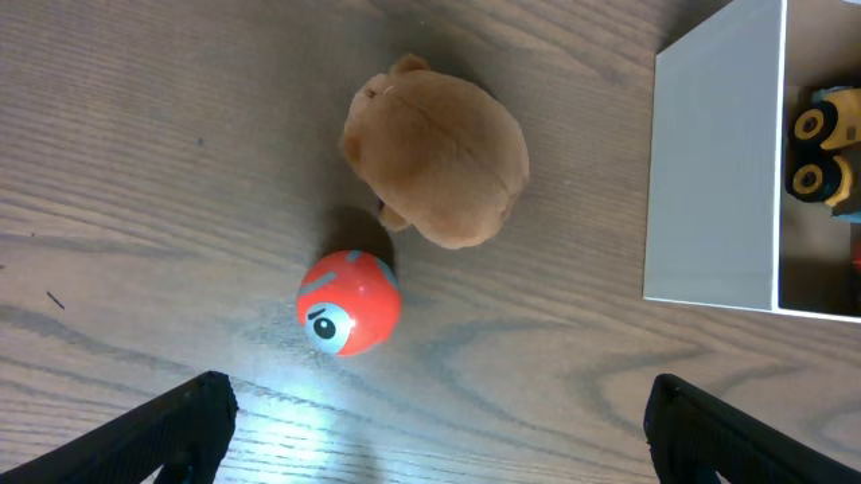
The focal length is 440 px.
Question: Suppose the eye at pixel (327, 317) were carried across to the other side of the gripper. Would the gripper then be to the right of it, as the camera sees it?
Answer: no

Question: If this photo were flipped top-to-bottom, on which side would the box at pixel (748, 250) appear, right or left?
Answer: right

